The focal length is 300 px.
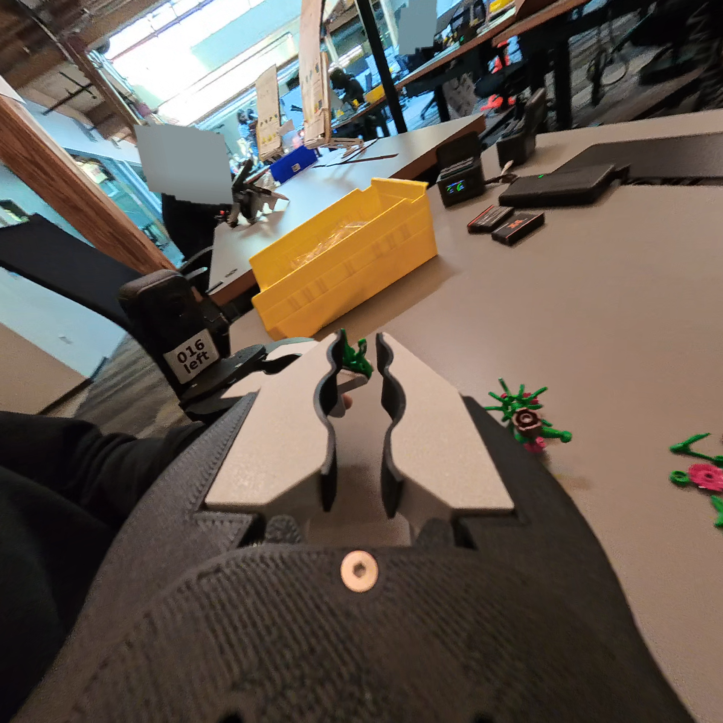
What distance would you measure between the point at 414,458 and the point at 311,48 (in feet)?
4.725

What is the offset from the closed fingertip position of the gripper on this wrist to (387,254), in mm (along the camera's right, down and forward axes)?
(37, -139, 283)

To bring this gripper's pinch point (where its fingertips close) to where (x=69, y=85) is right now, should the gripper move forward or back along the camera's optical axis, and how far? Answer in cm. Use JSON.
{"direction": "forward", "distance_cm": 466.0}

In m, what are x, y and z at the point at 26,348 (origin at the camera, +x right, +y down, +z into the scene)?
(-3.365, -0.131, 3.051)

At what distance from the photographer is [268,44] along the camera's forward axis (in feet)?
15.306

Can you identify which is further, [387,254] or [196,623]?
[387,254]

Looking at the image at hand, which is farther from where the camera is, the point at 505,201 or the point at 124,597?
the point at 505,201

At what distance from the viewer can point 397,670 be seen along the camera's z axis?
40 mm

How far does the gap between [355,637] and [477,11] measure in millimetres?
3140

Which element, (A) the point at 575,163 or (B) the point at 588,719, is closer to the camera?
(B) the point at 588,719

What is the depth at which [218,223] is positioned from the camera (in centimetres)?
164.1

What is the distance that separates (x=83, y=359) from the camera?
3505mm

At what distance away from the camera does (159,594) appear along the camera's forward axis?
0.050m

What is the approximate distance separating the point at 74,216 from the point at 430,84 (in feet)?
8.199

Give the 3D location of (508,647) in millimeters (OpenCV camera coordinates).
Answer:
(20, 40, 42)

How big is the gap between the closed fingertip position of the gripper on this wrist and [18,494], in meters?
0.316

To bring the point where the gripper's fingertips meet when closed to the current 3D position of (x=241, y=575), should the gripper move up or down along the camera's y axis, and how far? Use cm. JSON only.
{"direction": "down", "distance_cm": 4.9}

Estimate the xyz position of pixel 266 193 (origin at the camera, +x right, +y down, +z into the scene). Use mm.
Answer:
(-334, -591, 1069)

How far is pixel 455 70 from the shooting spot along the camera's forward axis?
2.008m

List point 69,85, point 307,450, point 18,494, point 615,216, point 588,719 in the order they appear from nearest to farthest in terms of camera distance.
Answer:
point 588,719 < point 307,450 < point 18,494 < point 615,216 < point 69,85

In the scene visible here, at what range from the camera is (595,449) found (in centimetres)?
19.9

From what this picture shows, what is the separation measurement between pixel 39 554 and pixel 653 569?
1.305 feet

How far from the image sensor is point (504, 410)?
0.223 meters

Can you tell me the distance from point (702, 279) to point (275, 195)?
113.8 cm

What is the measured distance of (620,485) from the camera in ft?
0.593

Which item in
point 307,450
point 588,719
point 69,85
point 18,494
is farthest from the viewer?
point 69,85

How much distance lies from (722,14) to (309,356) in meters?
2.012
